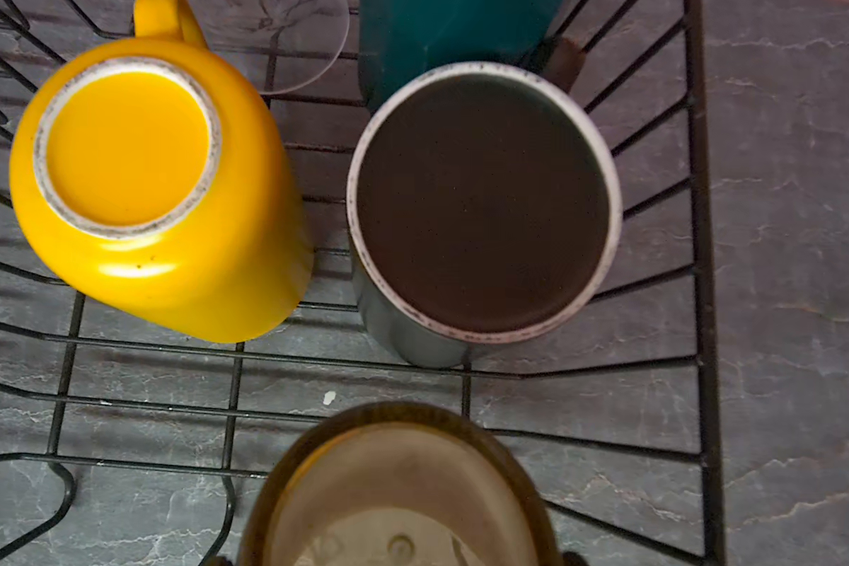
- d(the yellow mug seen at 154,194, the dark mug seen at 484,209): 0.093 m
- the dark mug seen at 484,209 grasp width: 0.079 m
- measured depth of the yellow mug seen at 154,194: 0.133 m
